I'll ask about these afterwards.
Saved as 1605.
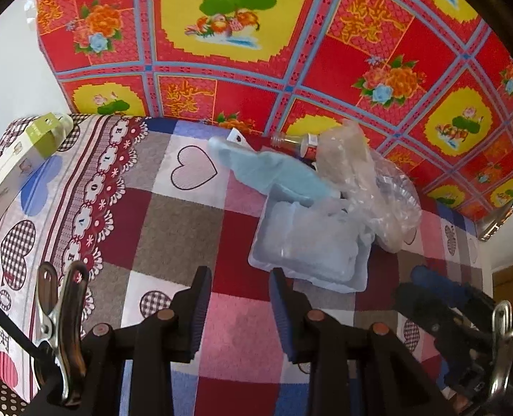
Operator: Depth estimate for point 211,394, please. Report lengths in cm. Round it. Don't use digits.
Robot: Thirteen centimetres
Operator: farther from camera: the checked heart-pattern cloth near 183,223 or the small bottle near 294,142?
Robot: The small bottle
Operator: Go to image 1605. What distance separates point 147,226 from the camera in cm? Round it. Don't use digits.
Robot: Eighteen centimetres
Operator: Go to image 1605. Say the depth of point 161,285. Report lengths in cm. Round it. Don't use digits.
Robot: Seventeen centimetres
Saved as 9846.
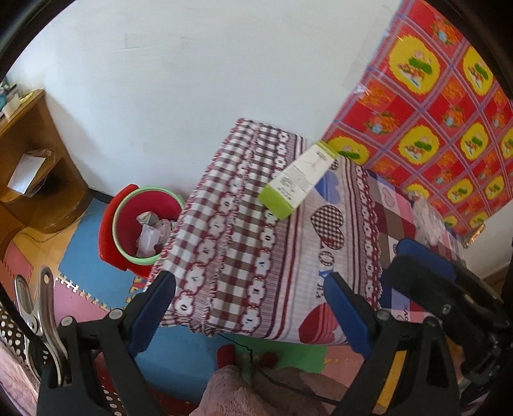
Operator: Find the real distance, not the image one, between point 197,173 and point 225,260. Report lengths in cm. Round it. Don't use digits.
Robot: Forty-four centimetres
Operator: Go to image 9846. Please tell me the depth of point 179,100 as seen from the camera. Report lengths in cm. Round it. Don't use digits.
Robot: Thirty-eight centimetres
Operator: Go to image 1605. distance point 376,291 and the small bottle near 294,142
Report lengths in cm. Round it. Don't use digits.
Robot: Twenty centimetres
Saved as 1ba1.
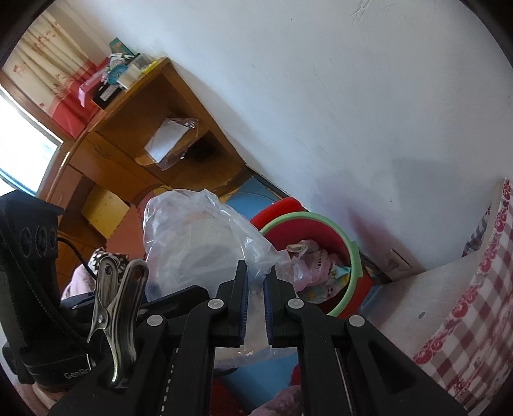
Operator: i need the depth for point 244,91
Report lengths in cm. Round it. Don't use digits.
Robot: Thirty-eight centimetres
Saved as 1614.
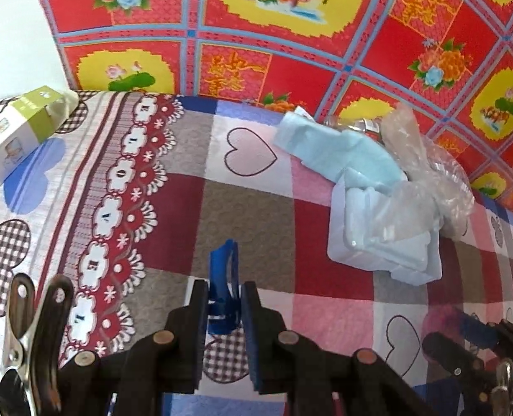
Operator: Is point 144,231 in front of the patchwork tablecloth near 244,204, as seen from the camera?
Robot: Yes
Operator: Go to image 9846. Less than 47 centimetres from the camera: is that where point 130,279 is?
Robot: No
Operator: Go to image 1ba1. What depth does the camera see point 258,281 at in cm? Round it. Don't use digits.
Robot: Eleven centimetres
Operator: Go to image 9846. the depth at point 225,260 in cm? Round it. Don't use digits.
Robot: Twenty-five centimetres
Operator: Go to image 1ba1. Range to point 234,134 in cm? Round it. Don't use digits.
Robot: Seventy-one centimetres
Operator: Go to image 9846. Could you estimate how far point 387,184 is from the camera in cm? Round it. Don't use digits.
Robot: Forty-two centimetres
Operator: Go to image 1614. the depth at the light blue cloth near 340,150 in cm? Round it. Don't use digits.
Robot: Nineteen centimetres
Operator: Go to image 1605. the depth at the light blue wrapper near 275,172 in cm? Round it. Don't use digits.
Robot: Nineteen centimetres
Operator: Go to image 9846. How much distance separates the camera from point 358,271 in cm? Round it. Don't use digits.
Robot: Twenty-nine centimetres
